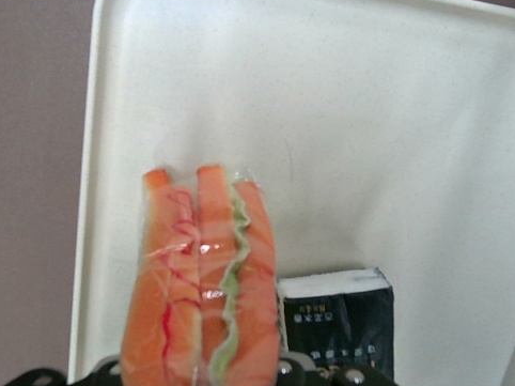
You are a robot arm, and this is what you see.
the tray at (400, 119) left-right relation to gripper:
right
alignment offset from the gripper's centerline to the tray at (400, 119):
right by 8.7cm, up by 8.1cm
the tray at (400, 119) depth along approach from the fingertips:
5.4cm
